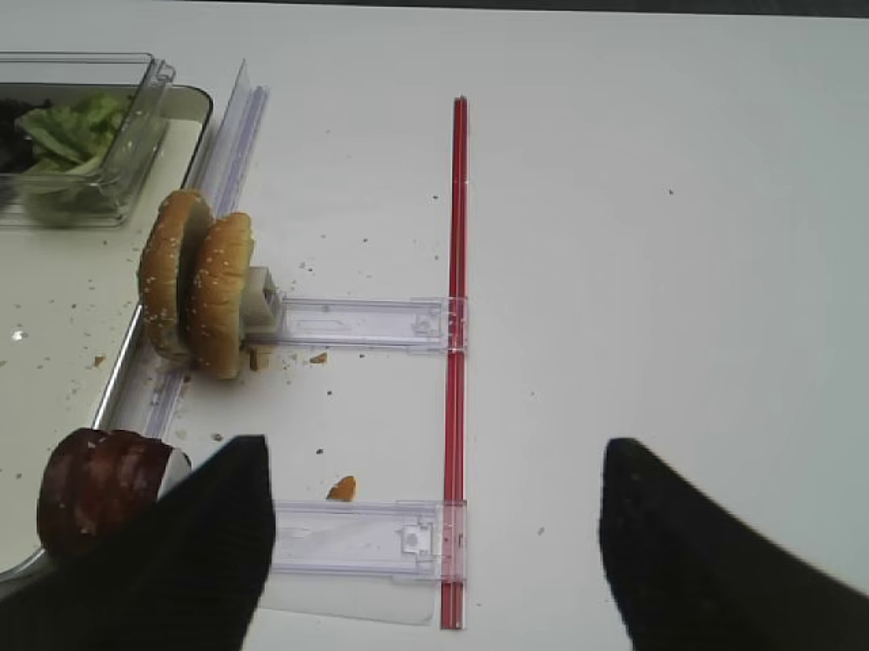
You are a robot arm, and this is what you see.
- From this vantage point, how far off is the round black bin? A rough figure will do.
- Not in the image.
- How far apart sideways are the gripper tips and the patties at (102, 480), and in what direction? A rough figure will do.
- 14 centimeters left.
